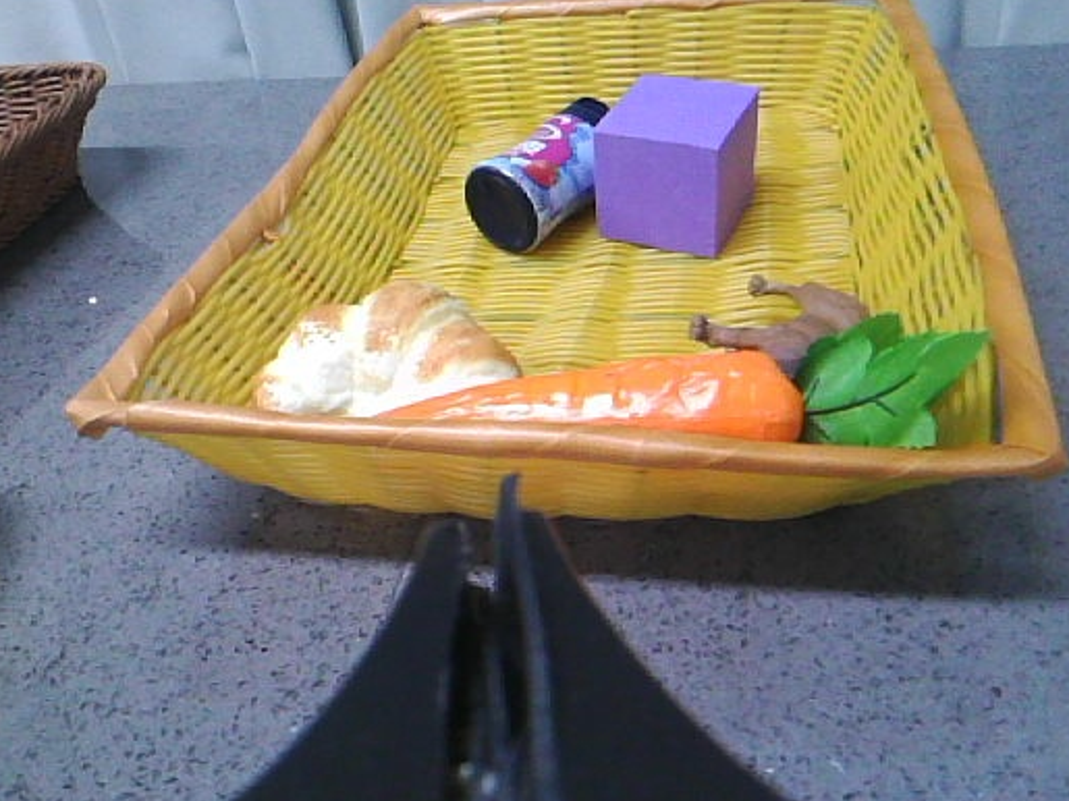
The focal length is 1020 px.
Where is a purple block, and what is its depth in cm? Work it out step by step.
Location: (673, 146)
Edges: (667, 247), (679, 77)
Size in pixels = sqrt((679 - 667)^2 + (247 - 77)^2) = 170 px
Physical size: about 8.1 cm
Depth = focal length * physical size / size in pixels = 1020 * 8.1 / 170 = 48.6 cm
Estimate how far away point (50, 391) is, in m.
0.459
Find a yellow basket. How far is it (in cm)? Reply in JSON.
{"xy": [876, 206], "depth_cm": 45.0}
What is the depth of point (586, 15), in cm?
58.9
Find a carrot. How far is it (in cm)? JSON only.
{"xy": [719, 393], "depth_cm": 30.0}
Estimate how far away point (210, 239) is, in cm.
57.4
